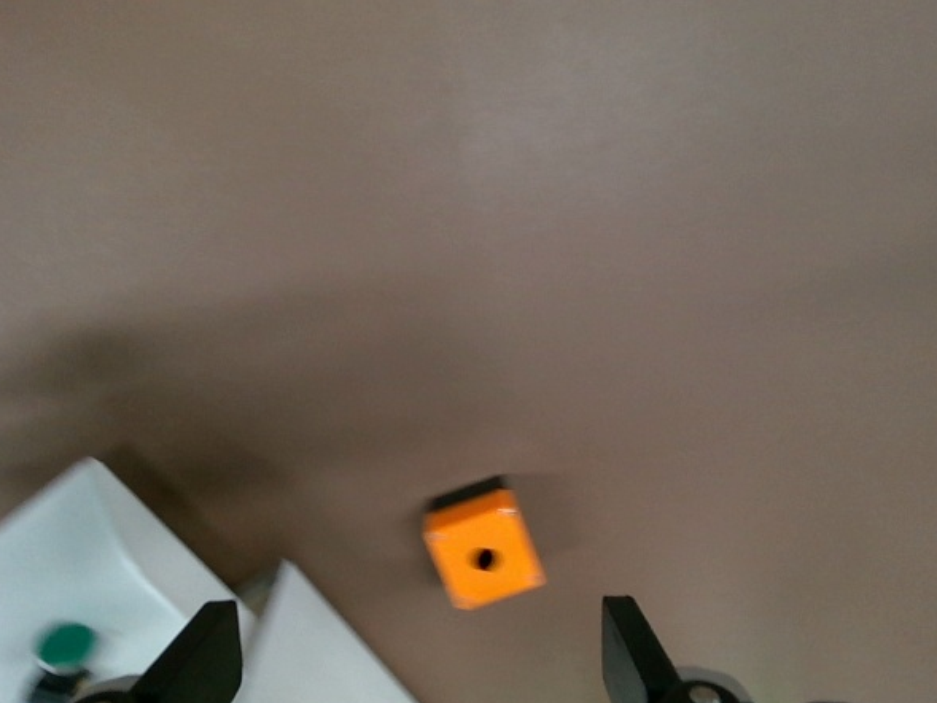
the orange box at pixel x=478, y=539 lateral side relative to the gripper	right
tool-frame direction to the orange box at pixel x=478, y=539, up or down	down
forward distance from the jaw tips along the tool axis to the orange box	12.6 in
